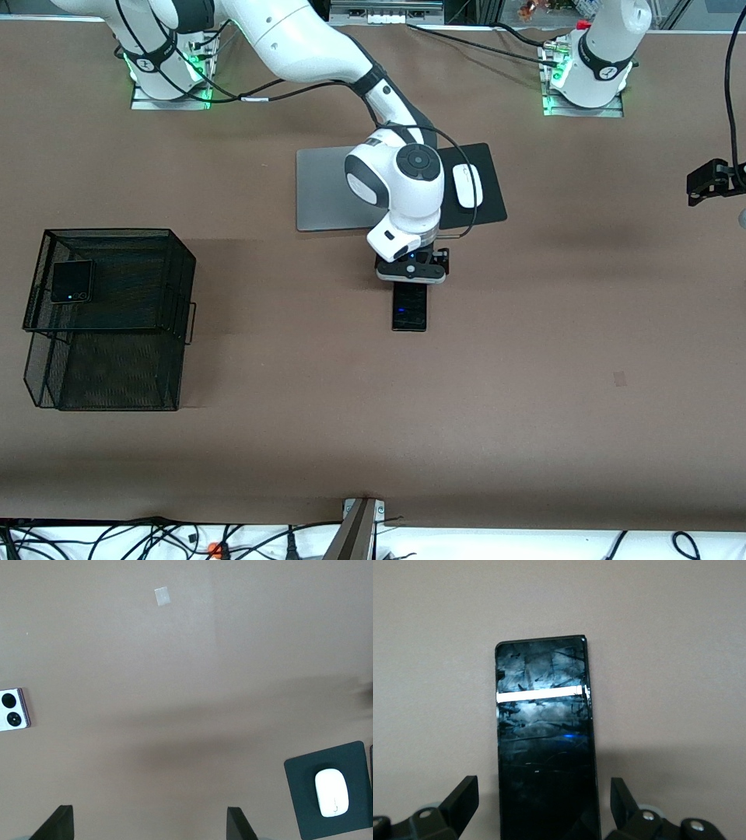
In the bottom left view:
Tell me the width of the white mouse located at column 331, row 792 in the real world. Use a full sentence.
The physical width of the white mouse located at column 331, row 792 comes out to 6.0 centimetres.
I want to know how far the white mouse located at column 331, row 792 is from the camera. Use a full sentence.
Seen from the camera, the white mouse located at column 331, row 792 lies at a depth of 53.0 centimetres.
